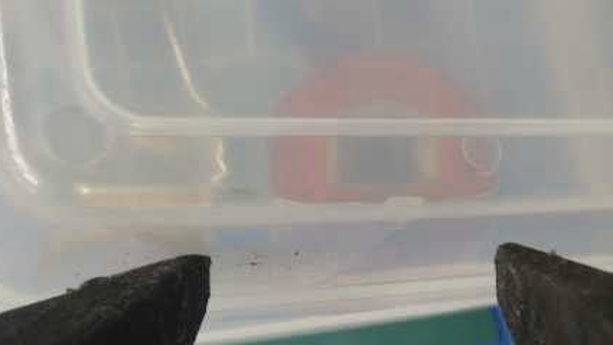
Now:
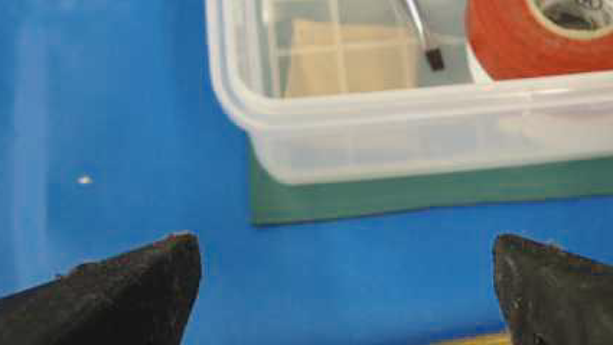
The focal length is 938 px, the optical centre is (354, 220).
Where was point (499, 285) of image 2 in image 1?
on the gripper
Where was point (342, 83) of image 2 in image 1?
hidden
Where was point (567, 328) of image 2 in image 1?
on the gripper
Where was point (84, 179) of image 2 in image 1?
out of view
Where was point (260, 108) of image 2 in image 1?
out of view
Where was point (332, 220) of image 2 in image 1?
out of view
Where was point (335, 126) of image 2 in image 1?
out of view
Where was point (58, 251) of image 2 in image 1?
out of view
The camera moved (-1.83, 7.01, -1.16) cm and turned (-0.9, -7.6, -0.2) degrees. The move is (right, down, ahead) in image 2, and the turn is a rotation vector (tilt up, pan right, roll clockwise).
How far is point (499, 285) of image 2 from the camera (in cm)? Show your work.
Match in image 1: it moves with the camera, so can't triangulate
Estimated depth ≈ 15.4 cm
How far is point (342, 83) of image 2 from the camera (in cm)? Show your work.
Match in image 1: hidden, so can't triangulate
Estimated depth ≈ 35.2 cm
